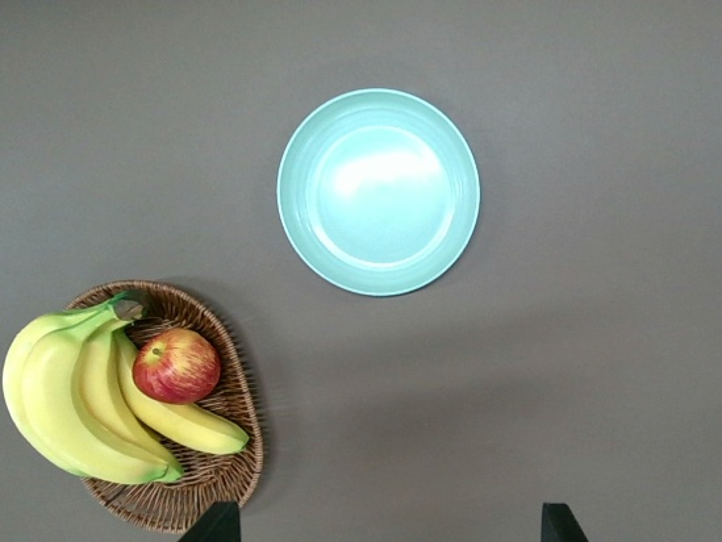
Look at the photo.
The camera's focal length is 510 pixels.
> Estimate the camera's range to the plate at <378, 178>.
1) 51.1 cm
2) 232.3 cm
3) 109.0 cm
1
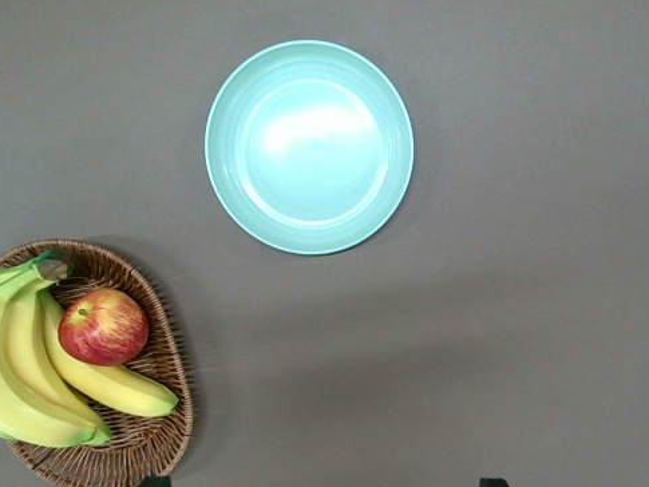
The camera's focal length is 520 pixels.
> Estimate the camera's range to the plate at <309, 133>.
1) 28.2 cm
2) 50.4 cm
2
